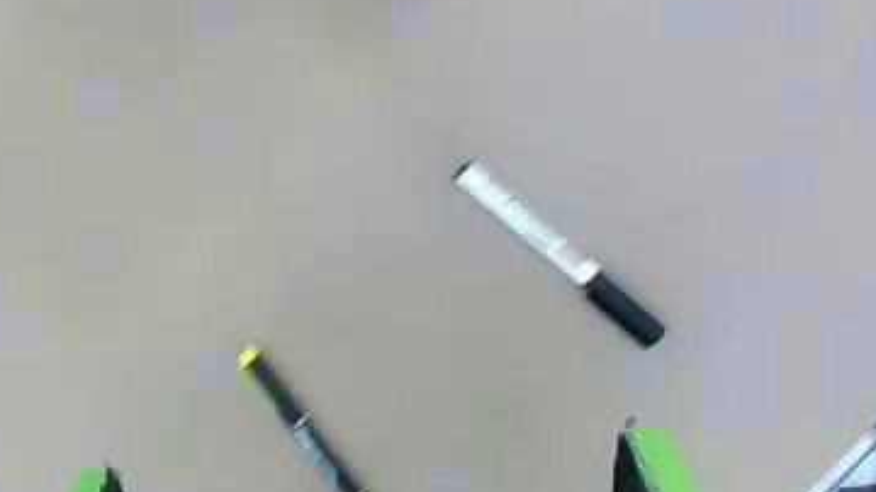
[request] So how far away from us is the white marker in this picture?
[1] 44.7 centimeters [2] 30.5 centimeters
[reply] 1
